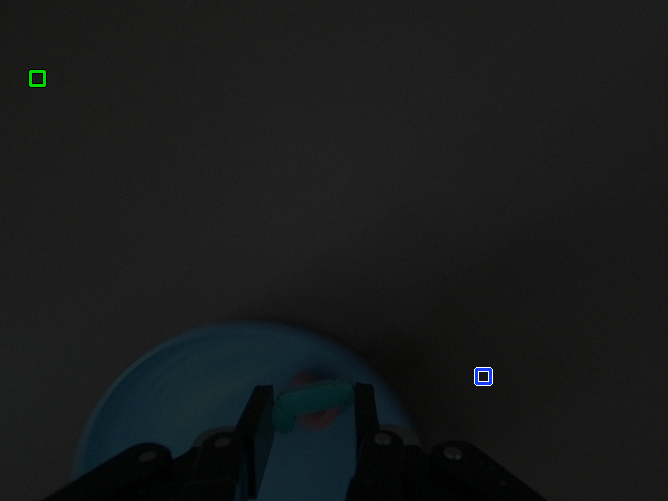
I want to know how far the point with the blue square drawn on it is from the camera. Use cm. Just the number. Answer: 24.3
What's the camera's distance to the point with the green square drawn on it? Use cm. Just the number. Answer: 24.3
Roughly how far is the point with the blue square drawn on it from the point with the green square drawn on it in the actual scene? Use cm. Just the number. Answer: 32.5
